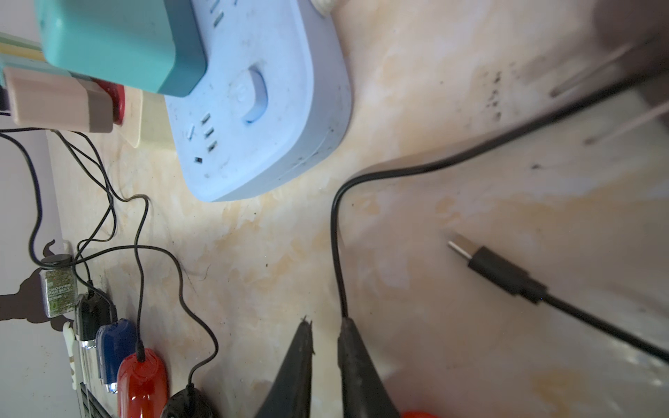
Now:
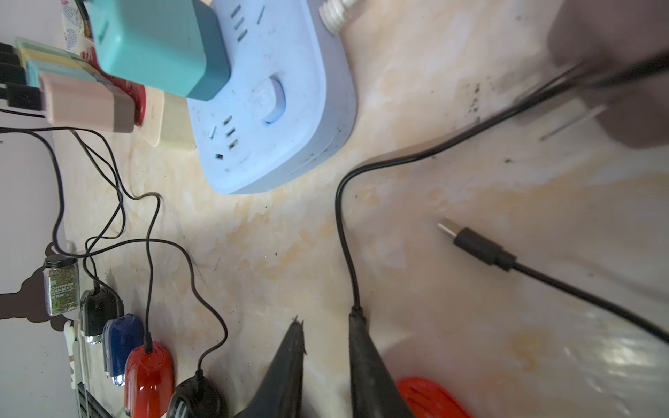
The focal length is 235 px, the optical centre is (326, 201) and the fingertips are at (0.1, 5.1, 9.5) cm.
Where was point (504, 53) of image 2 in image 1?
[533, 32]
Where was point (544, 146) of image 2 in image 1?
[584, 150]
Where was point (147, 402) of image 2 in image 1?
[140, 413]
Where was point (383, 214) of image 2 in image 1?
[384, 225]
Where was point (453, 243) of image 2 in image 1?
[468, 266]
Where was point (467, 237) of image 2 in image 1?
[485, 260]
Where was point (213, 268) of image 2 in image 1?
[203, 276]
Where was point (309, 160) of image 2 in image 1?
[297, 164]
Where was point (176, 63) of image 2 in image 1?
[137, 53]
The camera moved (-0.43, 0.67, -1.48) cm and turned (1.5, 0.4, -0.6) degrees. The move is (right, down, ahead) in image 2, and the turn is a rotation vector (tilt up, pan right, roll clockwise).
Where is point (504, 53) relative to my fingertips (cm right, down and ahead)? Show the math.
In image 1: (533, 32)
Lens distortion: small
Without the rotation = (533, 32) rotated by (-1.5, -0.4, 0.6) degrees = (528, 44)
Shift in x = 528 - 504 = 24 px
Pixels from centre = 528 - 326 = 202 px
Depth = (focal length × move right - pixels from centre × move ahead) / shift = (235 × (-0.43) - 202 × (-1.48)) / 24 = (-101.05 - (-298.96)) / 24 = 197.91 / 24 = 8.2 cm
Right of the camera ≈ 6.3 cm
Down from the camera ≈ -4.9 cm
From the fingertips = (right, down, depth) - fingertips = (6.3, -4.9, 8.2) - (0.1, 5.1, 9.5) = (6.2, -10.0, -1.3) cm
Between the fingers? no
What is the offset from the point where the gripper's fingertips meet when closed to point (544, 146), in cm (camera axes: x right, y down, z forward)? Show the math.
In image 1: (584, 150)
Lens distortion: small
Without the rotation = (584, 150) rotated by (-1.5, -0.4, 0.6) degrees = (580, 159)
Shift in x = 580 - 544 = 36 px
Pixels from centre = 580 - 326 = 254 px
Depth = (focal length × move right - pixels from centre × move ahead) / shift = (235 × (-0.43) - 254 × (-1.48)) / 36 = (-101.05 - (-375.92)) / 36 = 274.87 / 36 = 7.6 cm
Right of the camera = (x - centre x) × depth / focal length = (544 - 326) × 7.6 / 235 = 7.1 cm
Down from the camera = (y - centre y) × depth / focal length = (146 - 201) × 7.6 / 235 = -1.8 cm
From the fingertips = (right, down, depth) - fingertips = (7.1, -1.8, 7.6) - (0.1, 5.1, 9.5) = (7.0, -6.9, -1.9) cm
Between the fingers? no
